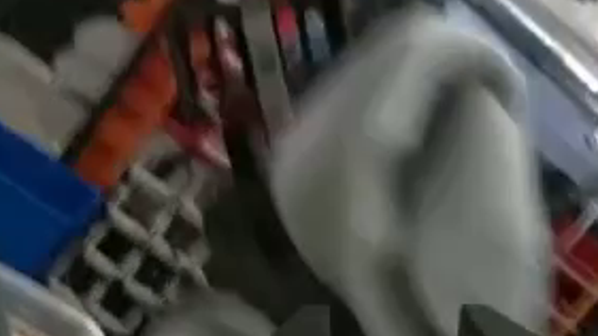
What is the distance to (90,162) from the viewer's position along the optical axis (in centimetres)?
263.6

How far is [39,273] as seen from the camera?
86.78 inches

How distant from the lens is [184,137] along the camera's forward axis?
7.897 feet

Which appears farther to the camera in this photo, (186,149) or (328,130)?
(186,149)

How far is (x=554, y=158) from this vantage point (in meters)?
5.38

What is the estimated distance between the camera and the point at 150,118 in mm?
2561

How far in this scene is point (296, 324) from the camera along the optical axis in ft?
0.31

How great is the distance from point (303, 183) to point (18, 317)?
45.5 cm

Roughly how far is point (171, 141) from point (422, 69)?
87.00 inches

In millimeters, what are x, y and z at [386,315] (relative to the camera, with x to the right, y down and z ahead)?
(23, 39, 176)

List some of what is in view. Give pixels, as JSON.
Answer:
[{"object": "cloth", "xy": [418, 192]}]

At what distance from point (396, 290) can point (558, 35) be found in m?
5.37

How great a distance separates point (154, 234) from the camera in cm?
226.8

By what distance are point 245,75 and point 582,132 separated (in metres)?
5.61

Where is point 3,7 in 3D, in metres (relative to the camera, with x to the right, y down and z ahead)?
(-0.220, -0.119, 0.528)

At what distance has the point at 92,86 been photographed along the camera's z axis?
8.770ft
